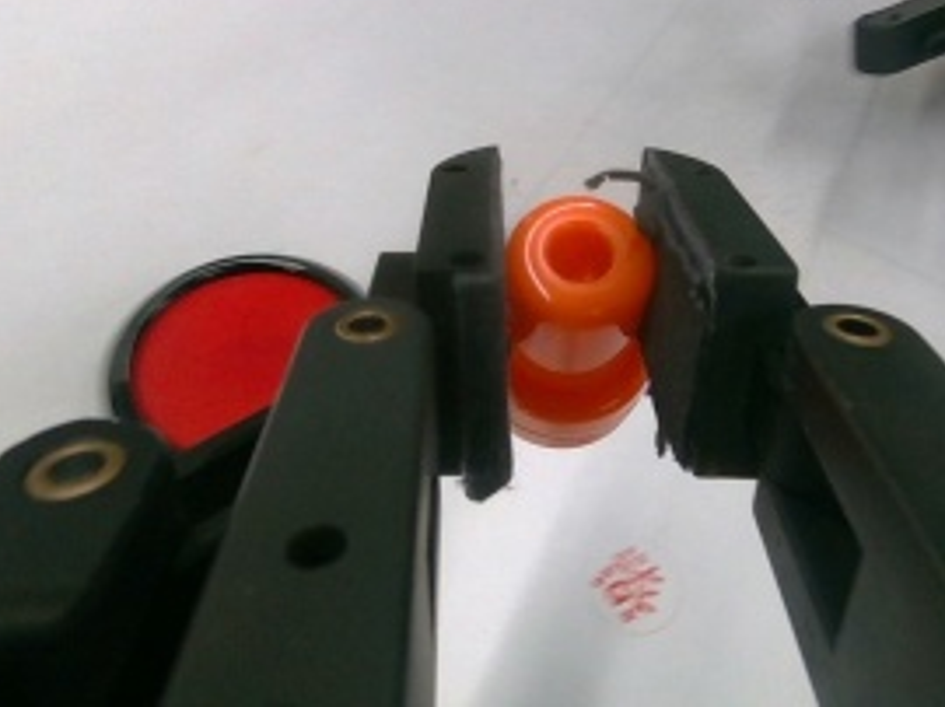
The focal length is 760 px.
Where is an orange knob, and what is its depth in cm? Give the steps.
Location: (582, 264)
Edge pixels: (581, 197), (581, 442)
Apparent span = 442 - 197 = 245 px
Physical span ≈ 3.5 cm
Depth = focal length × physical span / apparent span = 760 × 3.5 / 245 = 10.9 cm
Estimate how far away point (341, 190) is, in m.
0.248
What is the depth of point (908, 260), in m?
0.265
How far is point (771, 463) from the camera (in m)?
0.082
